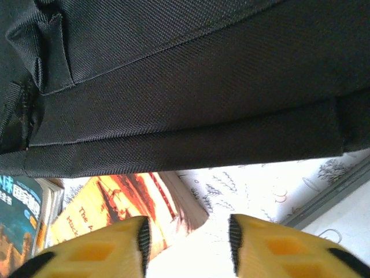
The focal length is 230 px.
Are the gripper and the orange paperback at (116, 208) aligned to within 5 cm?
No

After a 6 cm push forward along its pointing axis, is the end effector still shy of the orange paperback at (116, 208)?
Yes

